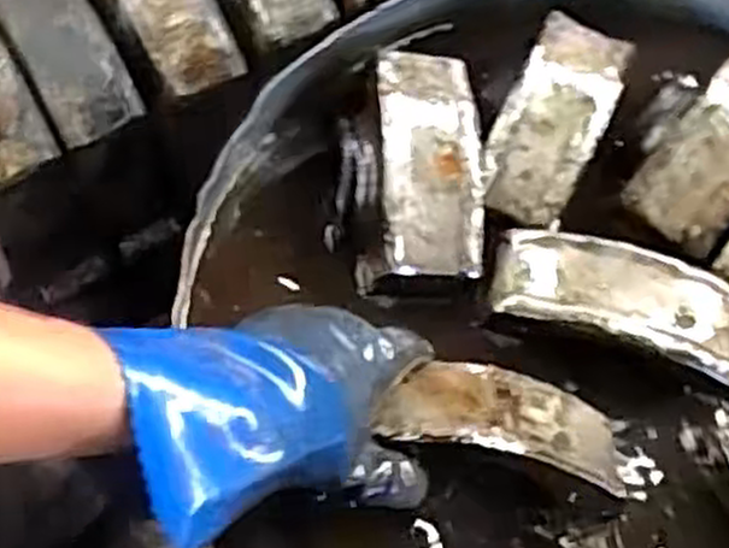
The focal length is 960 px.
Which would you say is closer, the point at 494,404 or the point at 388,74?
the point at 494,404

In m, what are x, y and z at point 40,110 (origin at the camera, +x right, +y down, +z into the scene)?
(-0.218, -0.111, 0.627)

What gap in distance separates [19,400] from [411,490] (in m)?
0.23

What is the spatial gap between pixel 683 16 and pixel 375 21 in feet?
0.74

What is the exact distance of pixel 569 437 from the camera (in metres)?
0.54

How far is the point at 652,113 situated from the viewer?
66.6 centimetres

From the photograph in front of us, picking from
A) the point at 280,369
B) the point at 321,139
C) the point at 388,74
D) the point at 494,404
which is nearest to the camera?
the point at 280,369

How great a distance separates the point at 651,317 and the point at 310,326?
8.13 inches

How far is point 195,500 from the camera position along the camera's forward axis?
0.39 meters

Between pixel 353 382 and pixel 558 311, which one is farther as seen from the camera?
pixel 558 311

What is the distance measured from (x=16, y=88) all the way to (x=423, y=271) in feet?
0.98

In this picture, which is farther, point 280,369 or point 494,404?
point 494,404

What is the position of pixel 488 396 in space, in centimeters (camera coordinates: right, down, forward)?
(6.8, 6.8, 54.0)

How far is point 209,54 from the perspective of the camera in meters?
0.66

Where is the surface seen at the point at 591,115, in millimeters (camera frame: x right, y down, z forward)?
(141, -100, 630)

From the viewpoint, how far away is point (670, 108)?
667 millimetres

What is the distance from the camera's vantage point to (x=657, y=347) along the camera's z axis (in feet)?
1.86

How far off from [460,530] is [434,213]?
185 millimetres

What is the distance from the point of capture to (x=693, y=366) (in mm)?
572

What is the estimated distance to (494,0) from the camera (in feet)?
2.25

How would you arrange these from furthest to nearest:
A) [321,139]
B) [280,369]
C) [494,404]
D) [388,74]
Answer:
[321,139]
[388,74]
[494,404]
[280,369]

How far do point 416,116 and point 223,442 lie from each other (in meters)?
0.28

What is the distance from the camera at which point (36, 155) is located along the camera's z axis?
2.022 feet
